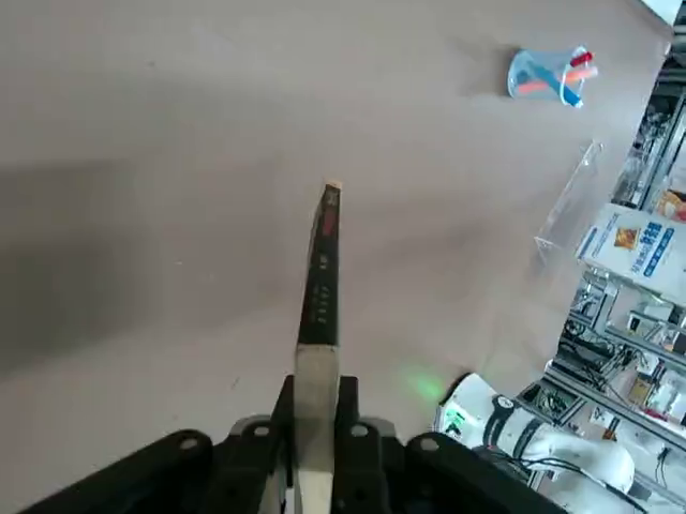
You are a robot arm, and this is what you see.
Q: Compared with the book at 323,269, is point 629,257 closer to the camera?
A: no
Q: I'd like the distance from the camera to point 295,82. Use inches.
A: approx. 18.4 in
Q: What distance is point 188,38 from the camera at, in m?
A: approx. 0.379 m
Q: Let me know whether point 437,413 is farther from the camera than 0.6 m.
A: yes
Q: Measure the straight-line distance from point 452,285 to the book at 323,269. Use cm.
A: approx. 75.4 cm
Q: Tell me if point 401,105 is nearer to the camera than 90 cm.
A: yes
